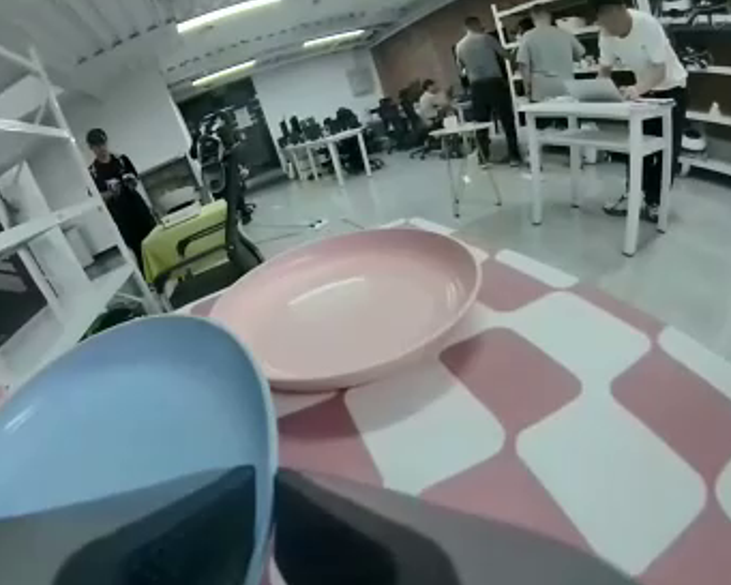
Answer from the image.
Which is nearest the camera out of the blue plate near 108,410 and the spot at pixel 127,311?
blue plate near 108,410
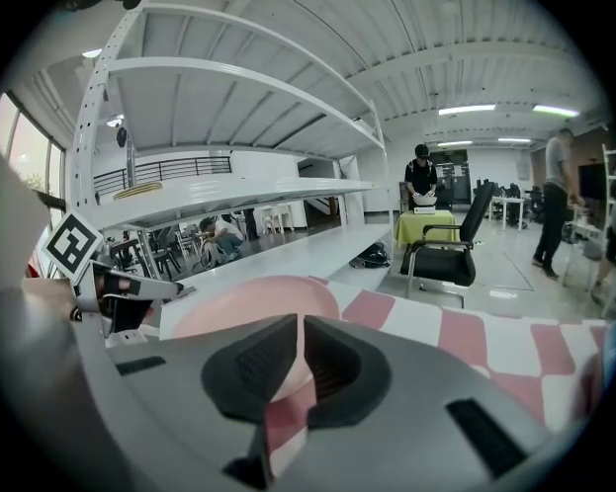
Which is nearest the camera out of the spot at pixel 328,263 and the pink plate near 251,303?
pink plate near 251,303
